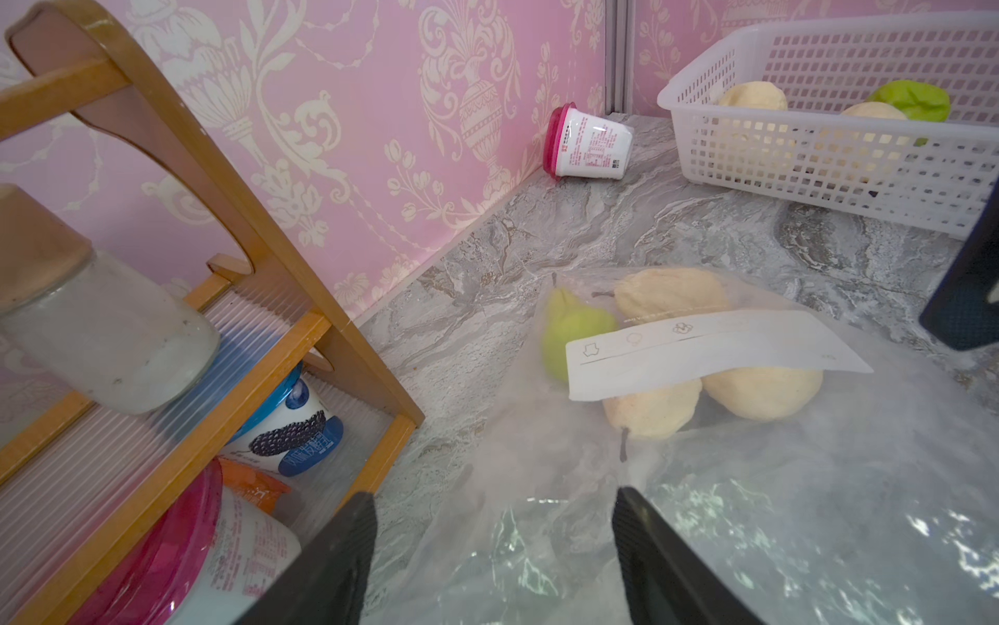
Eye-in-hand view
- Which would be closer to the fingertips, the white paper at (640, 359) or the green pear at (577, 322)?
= white paper
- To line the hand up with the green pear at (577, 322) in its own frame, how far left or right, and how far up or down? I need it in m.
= 0.066 to the right; 0.050 down
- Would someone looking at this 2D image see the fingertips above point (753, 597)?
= yes
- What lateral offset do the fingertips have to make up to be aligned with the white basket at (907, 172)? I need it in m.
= 0.358 to the right
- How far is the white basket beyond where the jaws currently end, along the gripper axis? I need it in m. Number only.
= 0.259
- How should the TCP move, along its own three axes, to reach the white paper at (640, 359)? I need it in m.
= 0.082 to the right; 0.027 down; 0.103 forward
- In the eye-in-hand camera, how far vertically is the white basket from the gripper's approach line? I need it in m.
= 0.048 up
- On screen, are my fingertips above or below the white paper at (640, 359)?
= below
